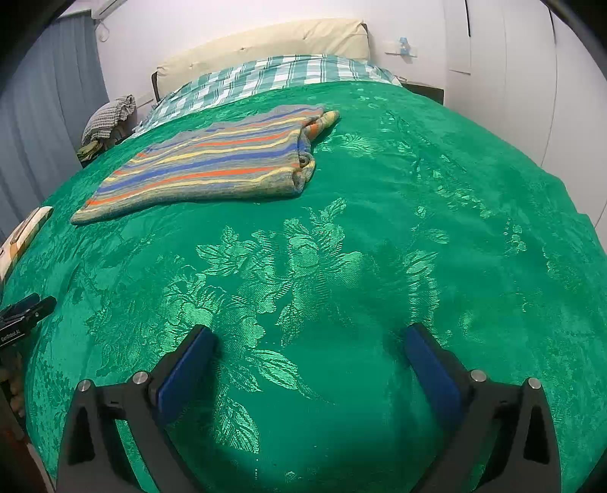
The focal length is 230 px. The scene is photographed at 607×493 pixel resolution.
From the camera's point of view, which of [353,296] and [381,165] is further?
[381,165]

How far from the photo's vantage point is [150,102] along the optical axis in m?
1.439

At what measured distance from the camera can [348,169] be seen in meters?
0.199

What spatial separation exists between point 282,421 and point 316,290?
65mm

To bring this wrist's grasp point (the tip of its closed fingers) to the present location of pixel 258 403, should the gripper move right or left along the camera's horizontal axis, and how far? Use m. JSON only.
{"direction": "left", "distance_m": 0.022}

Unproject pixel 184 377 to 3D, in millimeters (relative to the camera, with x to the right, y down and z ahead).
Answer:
(-46, 42, 72)

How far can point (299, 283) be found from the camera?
0.123 m

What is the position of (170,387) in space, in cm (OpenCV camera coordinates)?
(-4.7, 4.2, 6.3)

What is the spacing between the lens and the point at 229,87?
1012 mm

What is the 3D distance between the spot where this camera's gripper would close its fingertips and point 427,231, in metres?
0.094

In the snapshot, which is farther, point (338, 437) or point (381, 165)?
point (381, 165)

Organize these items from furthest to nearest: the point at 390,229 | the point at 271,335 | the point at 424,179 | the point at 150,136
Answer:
1. the point at 150,136
2. the point at 424,179
3. the point at 390,229
4. the point at 271,335

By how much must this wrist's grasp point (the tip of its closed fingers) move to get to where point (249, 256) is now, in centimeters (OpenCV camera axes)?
(-3.7, -4.1, 1.1)

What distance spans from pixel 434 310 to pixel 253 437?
0.100m

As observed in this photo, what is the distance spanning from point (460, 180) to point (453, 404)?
0.192 m

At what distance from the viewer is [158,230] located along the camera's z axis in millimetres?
177

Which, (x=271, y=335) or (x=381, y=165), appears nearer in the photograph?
(x=271, y=335)

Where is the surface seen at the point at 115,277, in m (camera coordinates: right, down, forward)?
(-0.158, 0.011, 0.147)

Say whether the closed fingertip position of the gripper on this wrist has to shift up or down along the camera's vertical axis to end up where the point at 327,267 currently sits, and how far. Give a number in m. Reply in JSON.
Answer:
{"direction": "up", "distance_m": 0.034}

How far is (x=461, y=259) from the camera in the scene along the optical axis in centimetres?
11.8

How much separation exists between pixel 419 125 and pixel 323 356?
13.21 inches

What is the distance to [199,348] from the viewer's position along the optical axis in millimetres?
89

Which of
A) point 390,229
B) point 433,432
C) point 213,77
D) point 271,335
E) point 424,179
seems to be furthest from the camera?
point 213,77

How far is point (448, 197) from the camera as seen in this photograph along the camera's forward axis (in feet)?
0.518

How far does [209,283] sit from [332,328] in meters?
0.076

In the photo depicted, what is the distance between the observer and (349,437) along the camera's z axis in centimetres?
7.2

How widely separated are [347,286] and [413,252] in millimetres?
45
